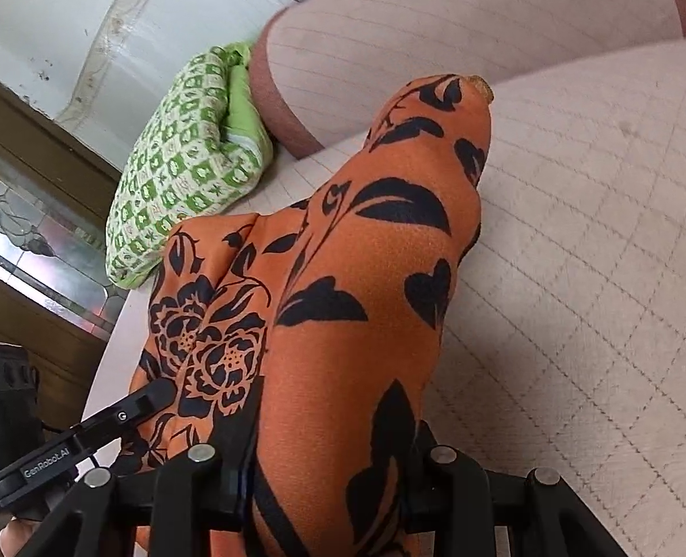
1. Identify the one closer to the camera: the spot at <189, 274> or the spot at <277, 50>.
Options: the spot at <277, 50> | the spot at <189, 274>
the spot at <189, 274>
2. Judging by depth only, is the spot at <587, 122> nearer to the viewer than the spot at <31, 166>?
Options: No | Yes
Yes
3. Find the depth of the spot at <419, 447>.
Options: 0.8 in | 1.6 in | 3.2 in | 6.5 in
3.2 in
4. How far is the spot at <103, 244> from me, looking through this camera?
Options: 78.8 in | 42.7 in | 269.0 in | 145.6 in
42.7 in
